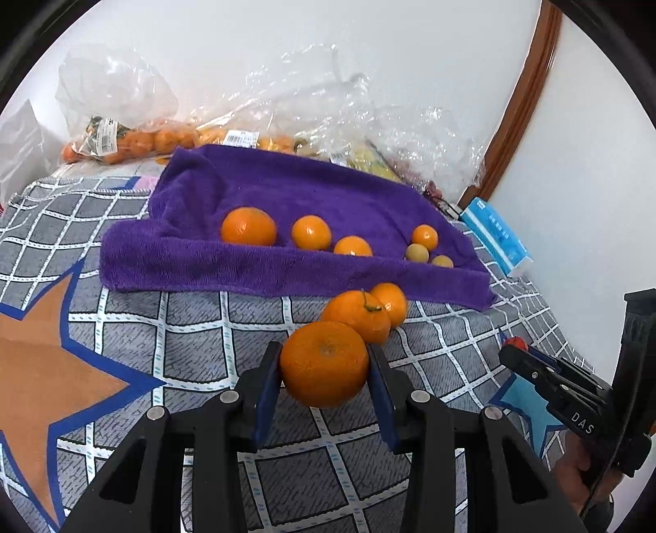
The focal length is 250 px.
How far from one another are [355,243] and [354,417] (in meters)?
0.129

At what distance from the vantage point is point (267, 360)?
0.099 meters

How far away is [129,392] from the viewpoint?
0.089 metres

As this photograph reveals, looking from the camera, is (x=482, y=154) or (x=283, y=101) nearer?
(x=283, y=101)

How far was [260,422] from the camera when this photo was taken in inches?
2.75

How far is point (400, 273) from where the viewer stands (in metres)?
0.194

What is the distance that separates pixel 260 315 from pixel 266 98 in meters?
0.354

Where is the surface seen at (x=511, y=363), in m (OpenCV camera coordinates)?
(0.145, 0.061, 0.147)

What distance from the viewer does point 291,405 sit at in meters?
0.122

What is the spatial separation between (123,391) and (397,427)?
12.5 cm

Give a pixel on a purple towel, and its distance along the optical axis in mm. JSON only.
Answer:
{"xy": [287, 193], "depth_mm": 286}

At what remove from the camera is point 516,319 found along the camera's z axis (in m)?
0.256

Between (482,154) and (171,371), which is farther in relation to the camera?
(482,154)

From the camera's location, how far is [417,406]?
0.071 meters

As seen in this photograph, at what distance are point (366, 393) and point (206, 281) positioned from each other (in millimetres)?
121

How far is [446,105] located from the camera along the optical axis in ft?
1.414

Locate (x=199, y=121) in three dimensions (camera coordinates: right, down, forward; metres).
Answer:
(-0.201, -0.265, 0.308)

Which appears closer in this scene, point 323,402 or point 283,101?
point 323,402
